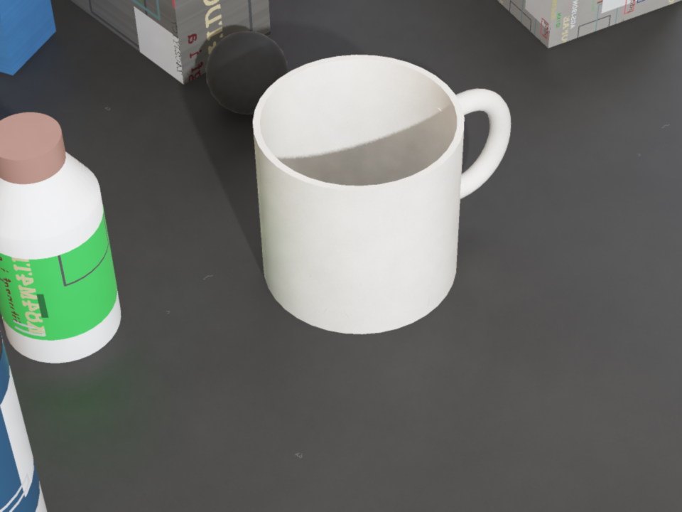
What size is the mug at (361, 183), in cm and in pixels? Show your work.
True size ≈ 12.5 cm
Endpoints: (313, 325), (403, 61)
Size in the image = sqrt((403 - 313)^2 + (325 - 61)^2) = 279 px
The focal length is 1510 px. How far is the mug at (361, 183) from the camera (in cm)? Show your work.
Distance = focal length * true size / size in the image = 1510 * 12.5 / 279 = 67.7 cm
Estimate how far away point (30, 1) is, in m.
0.813
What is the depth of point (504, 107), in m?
0.694
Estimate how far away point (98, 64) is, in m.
0.826
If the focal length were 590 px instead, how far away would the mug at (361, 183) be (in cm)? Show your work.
Distance = focal length * true size / size in the image = 590 * 12.5 / 279 = 26.4 cm
